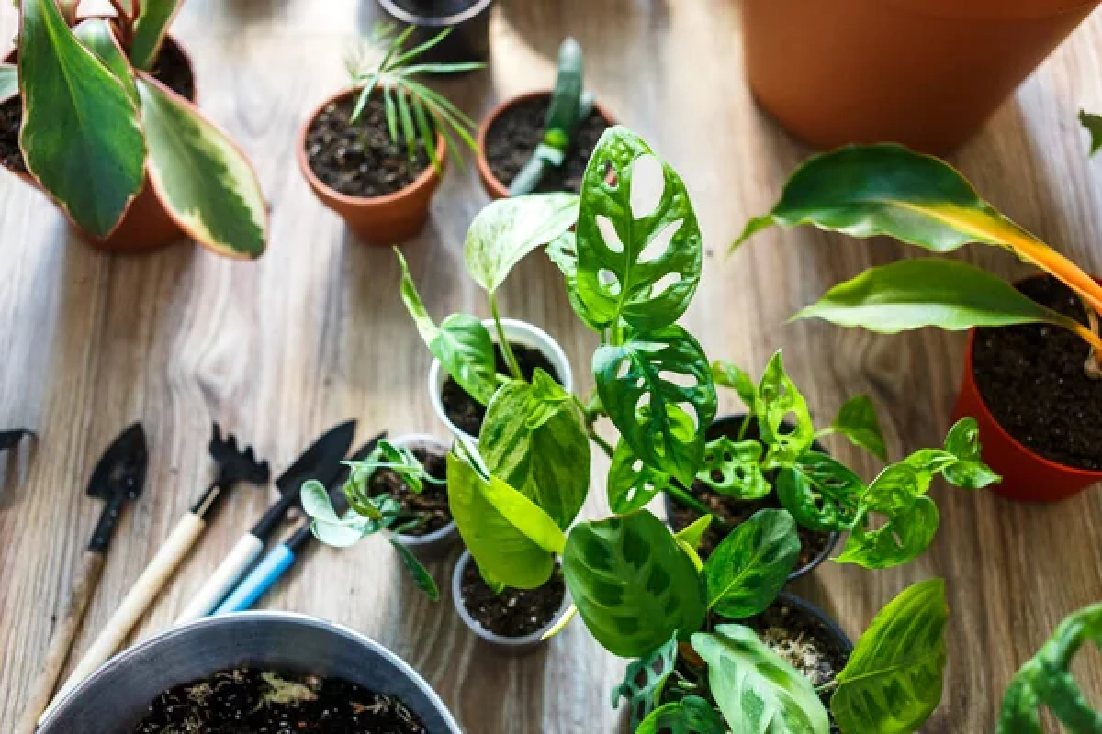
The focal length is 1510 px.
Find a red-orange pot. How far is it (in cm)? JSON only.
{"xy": [1016, 454], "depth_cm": 80.2}
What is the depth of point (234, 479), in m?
0.857
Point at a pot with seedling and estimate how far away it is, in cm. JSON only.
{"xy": [384, 140], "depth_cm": 91.1}
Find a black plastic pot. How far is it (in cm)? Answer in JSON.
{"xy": [733, 428], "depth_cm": 81.8}
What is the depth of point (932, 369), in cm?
89.5
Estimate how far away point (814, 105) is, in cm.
91.9
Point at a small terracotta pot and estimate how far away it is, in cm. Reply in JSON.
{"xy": [375, 210], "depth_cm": 87.9}
